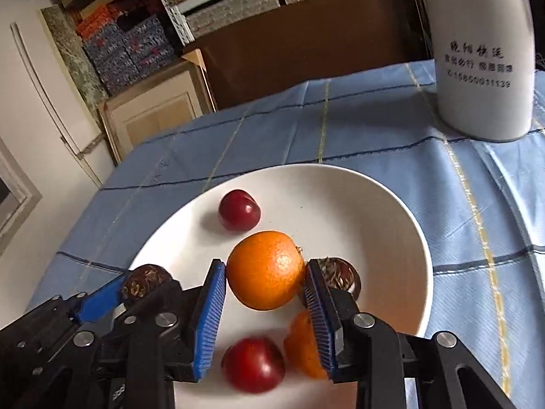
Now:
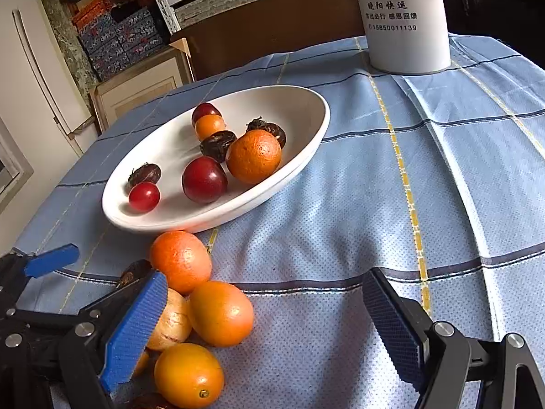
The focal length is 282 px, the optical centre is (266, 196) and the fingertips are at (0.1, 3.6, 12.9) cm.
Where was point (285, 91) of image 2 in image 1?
[346, 181]
